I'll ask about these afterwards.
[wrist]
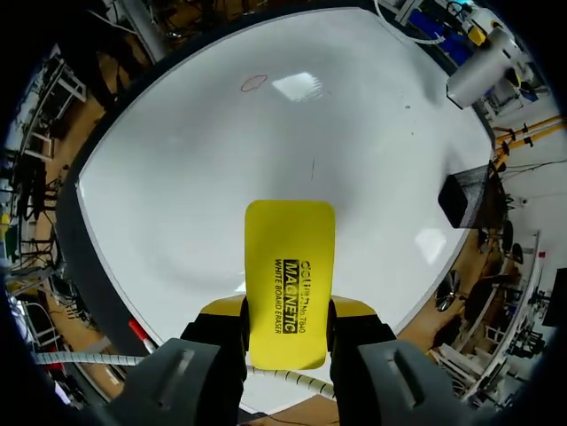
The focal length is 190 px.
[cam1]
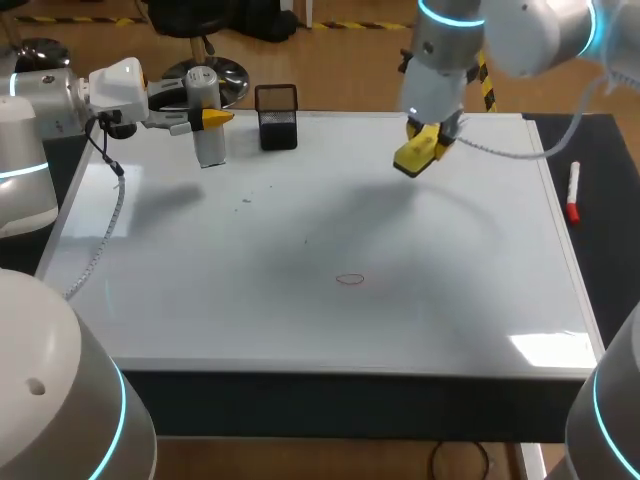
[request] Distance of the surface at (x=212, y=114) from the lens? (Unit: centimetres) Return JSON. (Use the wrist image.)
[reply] {"answer_cm": 20.9}
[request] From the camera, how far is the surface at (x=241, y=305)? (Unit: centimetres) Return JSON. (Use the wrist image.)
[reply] {"answer_cm": 8.3}
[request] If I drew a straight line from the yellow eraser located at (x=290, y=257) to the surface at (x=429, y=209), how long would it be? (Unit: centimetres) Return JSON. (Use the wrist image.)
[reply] {"answer_cm": 25.3}
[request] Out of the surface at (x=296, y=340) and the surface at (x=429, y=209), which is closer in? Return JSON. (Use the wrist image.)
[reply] {"answer": "surface at (x=296, y=340)"}
